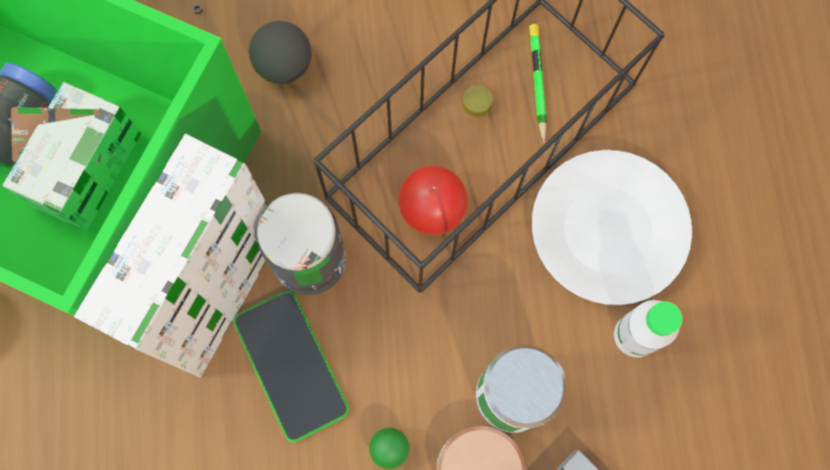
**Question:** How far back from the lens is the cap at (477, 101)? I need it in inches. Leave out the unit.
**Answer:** 38.7

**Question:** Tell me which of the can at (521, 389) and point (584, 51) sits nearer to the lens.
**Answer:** can at (521, 389)

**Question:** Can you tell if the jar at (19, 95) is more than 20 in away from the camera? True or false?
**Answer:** True

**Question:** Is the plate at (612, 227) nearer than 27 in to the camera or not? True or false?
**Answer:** False

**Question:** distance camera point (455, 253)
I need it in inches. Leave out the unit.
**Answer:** 37.4

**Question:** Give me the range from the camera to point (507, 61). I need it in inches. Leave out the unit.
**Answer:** 39.8

